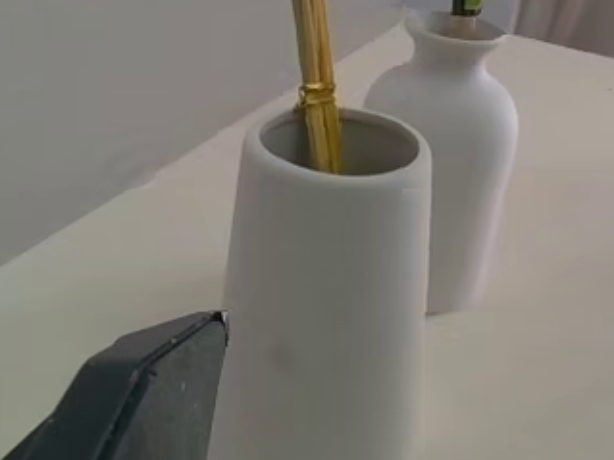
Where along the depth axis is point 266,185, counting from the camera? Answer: about 22.2 centimetres
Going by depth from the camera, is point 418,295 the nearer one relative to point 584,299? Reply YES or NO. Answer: YES
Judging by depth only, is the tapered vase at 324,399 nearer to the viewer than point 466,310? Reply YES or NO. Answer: YES
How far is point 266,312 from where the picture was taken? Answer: about 23.5 centimetres
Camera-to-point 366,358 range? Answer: about 23.5 centimetres
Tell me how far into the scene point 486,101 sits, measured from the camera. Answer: about 33.9 centimetres
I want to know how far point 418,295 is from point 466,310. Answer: about 14.8 centimetres
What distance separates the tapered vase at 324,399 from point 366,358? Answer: about 1.9 centimetres
